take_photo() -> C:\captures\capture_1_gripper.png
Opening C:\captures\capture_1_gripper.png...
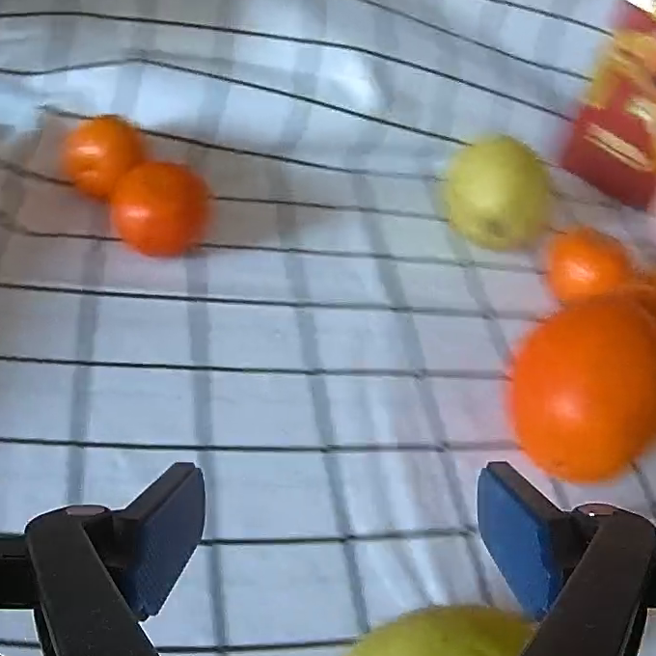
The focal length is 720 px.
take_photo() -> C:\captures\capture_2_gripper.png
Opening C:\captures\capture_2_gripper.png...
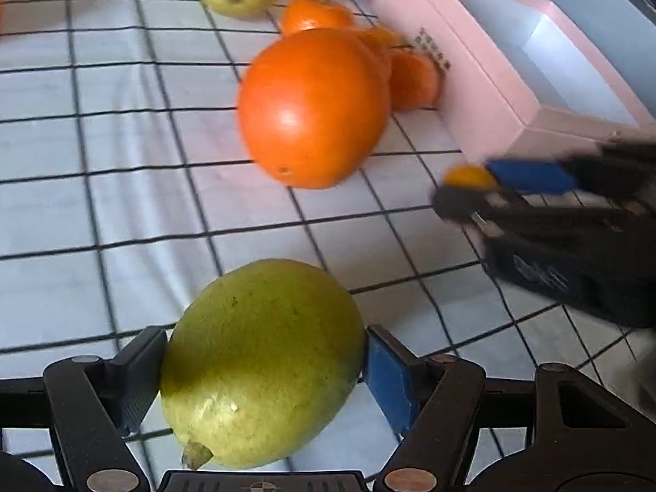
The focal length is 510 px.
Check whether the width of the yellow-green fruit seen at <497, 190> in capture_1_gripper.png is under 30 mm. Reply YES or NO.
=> NO
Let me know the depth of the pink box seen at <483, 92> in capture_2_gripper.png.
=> ~281 mm
